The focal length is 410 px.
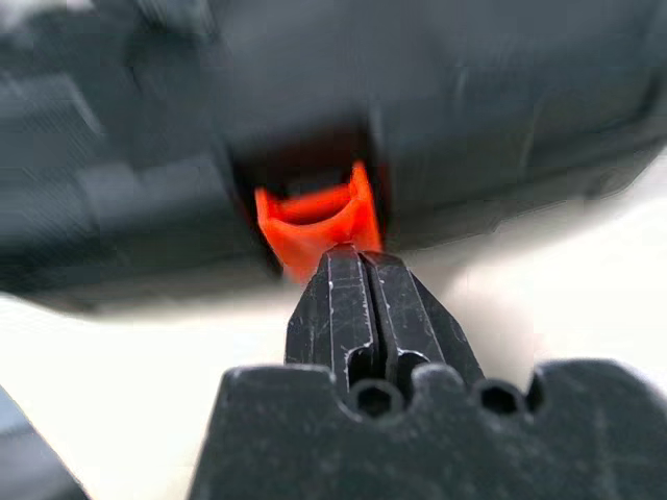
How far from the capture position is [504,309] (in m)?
0.12

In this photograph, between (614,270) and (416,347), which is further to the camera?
(614,270)

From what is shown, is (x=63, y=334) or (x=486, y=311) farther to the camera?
(x=63, y=334)

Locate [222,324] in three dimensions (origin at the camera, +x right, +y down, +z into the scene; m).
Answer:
(-0.035, 0.025, 0.135)

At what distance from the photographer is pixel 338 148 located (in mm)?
94

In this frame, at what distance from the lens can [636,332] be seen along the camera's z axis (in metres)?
0.11

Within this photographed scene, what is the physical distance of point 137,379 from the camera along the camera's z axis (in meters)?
0.13

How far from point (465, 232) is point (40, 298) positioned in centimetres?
13.7

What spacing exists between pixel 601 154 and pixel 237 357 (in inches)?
4.61

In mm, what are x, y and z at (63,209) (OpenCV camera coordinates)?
(-66, -9, 102)

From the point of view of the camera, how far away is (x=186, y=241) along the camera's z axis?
0.10 meters

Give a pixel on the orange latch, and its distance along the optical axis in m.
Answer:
(312, 220), 0.100 m

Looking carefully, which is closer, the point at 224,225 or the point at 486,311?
the point at 224,225

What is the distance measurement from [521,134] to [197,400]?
117 mm

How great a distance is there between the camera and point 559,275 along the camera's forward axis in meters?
0.12

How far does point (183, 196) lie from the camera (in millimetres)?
94

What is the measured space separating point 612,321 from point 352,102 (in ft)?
0.31

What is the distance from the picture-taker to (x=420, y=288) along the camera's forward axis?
0.07 m
